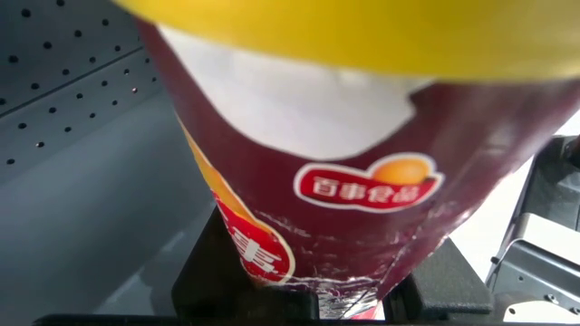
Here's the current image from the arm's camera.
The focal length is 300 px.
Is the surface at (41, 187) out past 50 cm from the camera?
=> No.
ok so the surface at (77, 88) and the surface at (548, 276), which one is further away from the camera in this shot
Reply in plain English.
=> Of the surface at (77, 88) and the surface at (548, 276), the camera is farther from the surface at (548, 276).
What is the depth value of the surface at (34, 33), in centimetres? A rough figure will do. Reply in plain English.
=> The range from the camera to the surface at (34, 33) is 17 cm.
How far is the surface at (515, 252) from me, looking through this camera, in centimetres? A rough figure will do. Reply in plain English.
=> The surface at (515, 252) is at a depth of 40 cm.
